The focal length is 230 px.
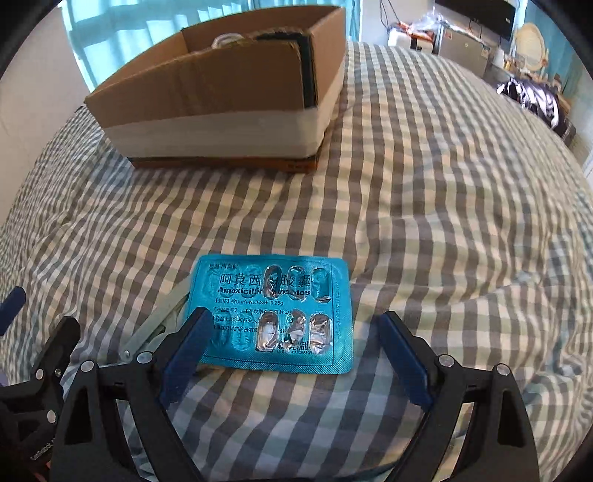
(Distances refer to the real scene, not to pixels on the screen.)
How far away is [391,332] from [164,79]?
19.0 cm

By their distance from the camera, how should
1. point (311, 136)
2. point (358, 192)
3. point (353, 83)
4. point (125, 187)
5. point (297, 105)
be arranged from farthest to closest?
1. point (353, 83)
2. point (125, 187)
3. point (358, 192)
4. point (311, 136)
5. point (297, 105)

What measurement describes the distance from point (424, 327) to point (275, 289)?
3.18 inches

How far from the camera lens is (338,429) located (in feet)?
0.239

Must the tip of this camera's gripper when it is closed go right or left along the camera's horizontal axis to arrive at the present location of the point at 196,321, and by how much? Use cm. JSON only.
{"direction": "left", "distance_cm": 4.5}

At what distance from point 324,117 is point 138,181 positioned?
0.193 m

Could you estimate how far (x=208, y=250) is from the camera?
15.1cm

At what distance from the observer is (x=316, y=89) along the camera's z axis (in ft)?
0.347

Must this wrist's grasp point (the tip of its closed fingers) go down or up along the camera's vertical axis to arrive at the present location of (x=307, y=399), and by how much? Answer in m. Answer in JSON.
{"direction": "down", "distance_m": 0.032}

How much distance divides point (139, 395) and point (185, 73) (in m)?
0.156

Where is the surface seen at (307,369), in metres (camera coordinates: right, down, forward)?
(0.006, 0.056, 0.097)

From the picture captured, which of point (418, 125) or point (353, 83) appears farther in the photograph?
point (353, 83)

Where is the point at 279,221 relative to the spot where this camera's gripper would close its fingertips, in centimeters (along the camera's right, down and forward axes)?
(-1.2, -5.5, 2.4)

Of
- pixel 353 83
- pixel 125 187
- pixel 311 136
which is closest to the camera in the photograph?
pixel 311 136

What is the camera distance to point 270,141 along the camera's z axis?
0.143 m

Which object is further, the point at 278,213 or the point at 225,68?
the point at 278,213

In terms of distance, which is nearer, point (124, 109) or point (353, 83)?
point (124, 109)

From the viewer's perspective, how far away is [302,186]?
16.5cm

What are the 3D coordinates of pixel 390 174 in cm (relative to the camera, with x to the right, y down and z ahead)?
(7.5, -5.9, 16.4)

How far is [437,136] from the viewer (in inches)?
6.55

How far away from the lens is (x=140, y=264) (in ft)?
0.485

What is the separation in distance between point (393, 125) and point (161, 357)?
0.238 metres

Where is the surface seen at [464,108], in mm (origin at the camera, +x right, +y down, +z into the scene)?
(202, -168, 178)

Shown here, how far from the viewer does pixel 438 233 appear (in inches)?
5.12

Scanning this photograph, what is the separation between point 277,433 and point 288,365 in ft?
0.114

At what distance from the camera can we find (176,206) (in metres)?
0.168

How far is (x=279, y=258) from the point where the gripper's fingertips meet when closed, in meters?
0.033
